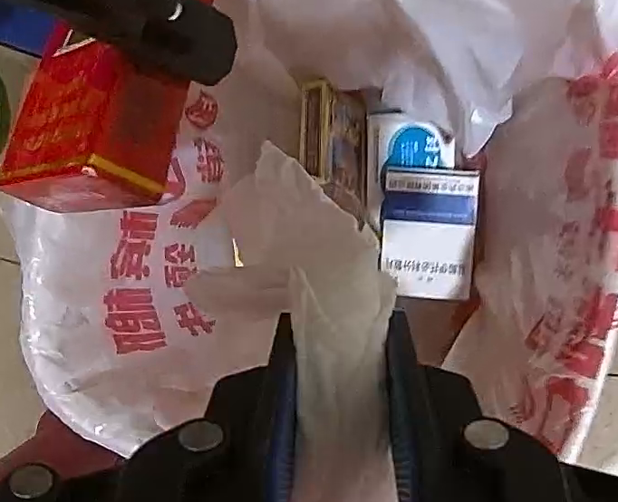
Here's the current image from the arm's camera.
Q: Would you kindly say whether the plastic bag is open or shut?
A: The plastic bag is open.
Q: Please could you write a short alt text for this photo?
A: A gripper holds a crumpled white piece of material over a white plastic bag with red lettering and small boxes inside.
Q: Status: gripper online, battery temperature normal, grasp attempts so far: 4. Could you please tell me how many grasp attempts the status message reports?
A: 4 grasp attempts
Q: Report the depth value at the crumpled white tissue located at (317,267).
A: 0.12 m
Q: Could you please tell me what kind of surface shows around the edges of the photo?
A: A pale, tiled-looking surface shows at the edges.
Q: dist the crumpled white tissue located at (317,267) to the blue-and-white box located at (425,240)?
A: 0.23 m
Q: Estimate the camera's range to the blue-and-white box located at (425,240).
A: 0.34 m
